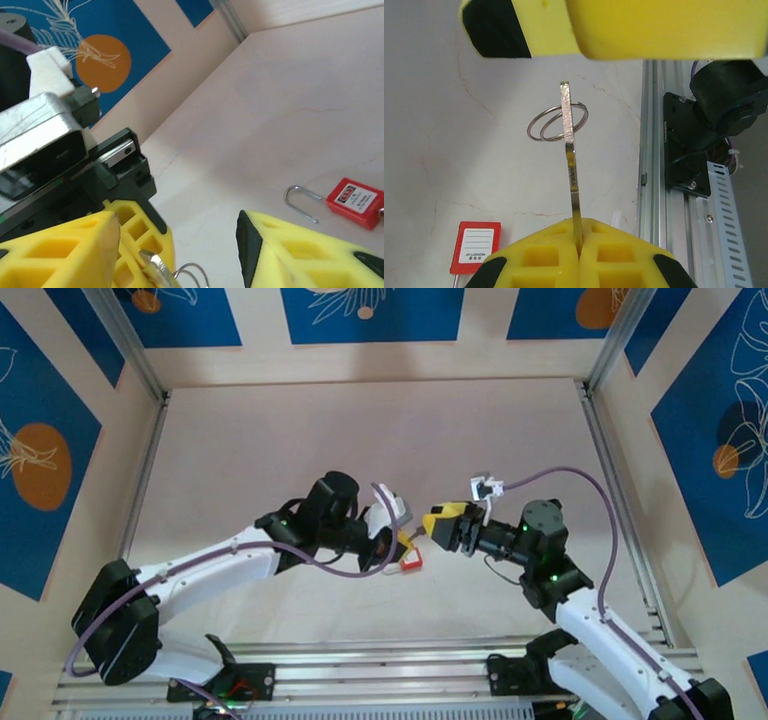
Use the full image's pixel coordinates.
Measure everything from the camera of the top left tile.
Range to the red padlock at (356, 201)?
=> Looks like 26.3 cm.
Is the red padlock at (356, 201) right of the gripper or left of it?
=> My answer: right.
